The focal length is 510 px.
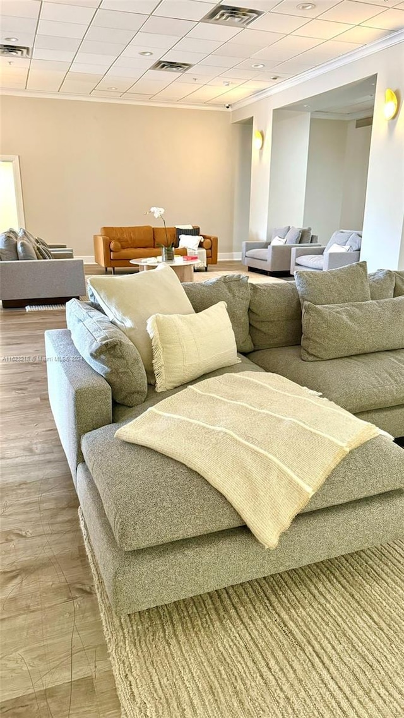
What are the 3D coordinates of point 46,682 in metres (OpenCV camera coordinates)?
(-0.40, 0.84, 1.33)

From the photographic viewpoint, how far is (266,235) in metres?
8.96

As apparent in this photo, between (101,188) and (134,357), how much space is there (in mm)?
8025

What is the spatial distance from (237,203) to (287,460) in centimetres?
944

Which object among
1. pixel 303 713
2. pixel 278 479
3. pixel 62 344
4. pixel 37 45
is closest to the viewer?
pixel 303 713

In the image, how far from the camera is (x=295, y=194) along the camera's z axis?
8.95 m

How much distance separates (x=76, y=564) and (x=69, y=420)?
0.52m

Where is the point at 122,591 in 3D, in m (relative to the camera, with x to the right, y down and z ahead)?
(-0.21, 0.61, 1.34)

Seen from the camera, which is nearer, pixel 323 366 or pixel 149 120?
pixel 323 366

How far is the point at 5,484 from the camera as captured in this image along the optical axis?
7.30 ft

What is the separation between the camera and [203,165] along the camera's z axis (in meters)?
9.87

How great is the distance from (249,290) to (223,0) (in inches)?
126

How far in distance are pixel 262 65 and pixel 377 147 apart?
6.58 feet

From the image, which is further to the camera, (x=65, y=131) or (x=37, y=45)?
(x=65, y=131)

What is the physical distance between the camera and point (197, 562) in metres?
1.41

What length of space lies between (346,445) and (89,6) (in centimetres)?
476

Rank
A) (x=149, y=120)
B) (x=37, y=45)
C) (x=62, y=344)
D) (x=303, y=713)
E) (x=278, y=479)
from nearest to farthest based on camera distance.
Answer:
(x=303, y=713) → (x=278, y=479) → (x=62, y=344) → (x=37, y=45) → (x=149, y=120)

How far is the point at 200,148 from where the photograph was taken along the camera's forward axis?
9781mm

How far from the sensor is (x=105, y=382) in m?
1.94

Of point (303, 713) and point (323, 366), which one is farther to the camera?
point (323, 366)

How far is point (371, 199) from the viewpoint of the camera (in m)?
5.99

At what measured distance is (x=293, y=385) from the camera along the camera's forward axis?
2137mm

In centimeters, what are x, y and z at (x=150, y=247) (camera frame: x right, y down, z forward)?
(-89, -193, 890)
